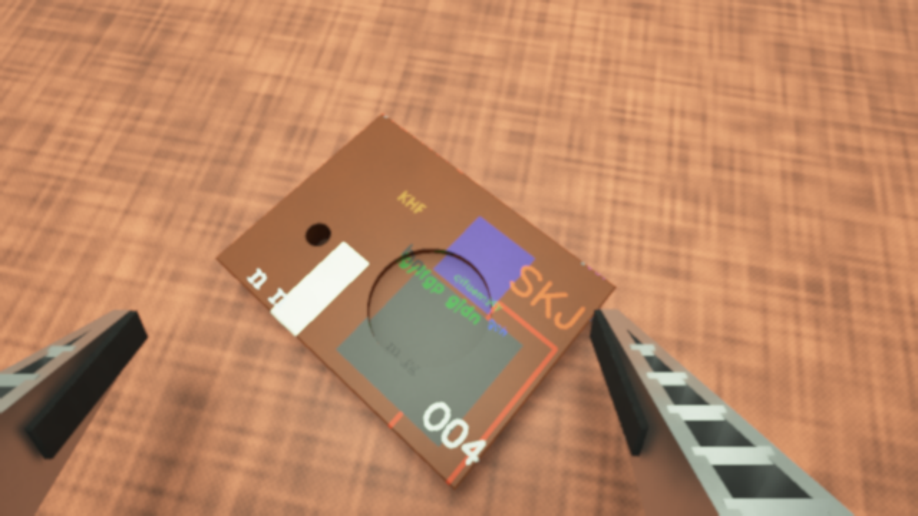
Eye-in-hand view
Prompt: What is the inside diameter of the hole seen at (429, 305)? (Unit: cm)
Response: 3.2 centimetres

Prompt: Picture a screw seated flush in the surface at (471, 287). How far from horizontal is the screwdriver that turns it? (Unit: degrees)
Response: 90°

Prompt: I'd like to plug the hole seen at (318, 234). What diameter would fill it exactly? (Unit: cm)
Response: 0.7 centimetres

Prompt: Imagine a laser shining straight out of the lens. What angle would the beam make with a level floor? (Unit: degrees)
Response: 67°

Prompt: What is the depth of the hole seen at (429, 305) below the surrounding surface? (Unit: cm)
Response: 0.3 centimetres

